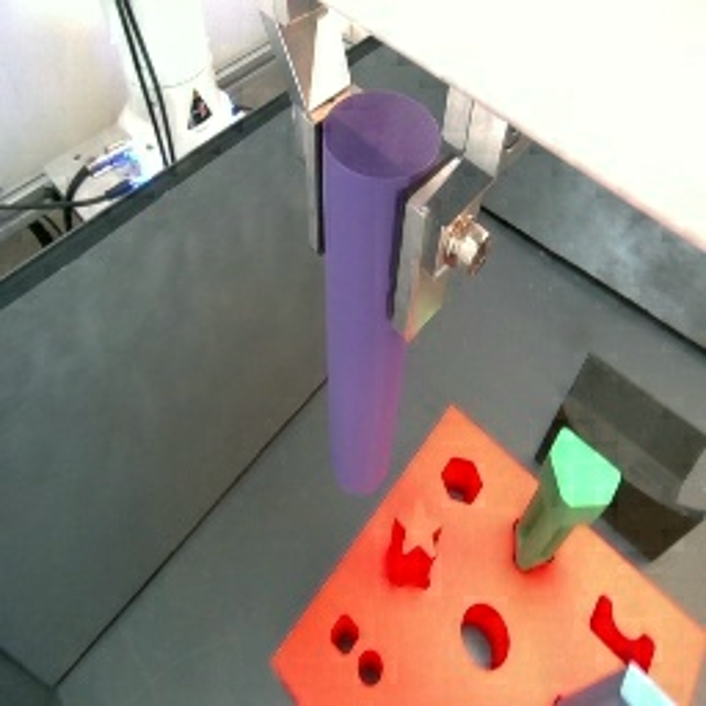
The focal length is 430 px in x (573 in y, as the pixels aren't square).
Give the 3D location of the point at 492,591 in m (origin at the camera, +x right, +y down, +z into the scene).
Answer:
(0.115, 0.137, 0.334)

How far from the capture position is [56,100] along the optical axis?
2.391 feet

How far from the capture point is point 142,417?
38.1 centimetres

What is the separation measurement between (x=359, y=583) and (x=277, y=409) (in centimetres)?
16.9

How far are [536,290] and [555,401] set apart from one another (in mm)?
128

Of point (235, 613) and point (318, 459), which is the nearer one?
point (235, 613)

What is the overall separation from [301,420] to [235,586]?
0.14 m

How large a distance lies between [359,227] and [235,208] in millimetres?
325

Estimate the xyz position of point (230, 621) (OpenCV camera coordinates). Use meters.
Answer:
(-0.099, 0.173, 0.373)

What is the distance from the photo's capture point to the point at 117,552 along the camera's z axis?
1.217ft

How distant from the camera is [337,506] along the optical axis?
1.382ft

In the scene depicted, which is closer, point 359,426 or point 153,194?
point 359,426

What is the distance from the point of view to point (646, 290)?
521 millimetres

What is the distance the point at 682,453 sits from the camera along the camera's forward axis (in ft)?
1.38

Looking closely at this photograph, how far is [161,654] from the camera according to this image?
0.36 meters

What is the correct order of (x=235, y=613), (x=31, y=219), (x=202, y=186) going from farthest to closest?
(x=31, y=219) > (x=202, y=186) > (x=235, y=613)

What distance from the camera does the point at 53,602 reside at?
0.34 meters

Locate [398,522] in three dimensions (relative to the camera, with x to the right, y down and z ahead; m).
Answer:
(0.039, 0.090, 0.311)

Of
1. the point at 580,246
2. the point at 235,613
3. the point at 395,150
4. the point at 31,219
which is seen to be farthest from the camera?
the point at 31,219

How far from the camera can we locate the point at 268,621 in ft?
1.22

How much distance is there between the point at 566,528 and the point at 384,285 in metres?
0.23

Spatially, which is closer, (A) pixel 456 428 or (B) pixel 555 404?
(A) pixel 456 428

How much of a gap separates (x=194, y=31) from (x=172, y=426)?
36.5cm
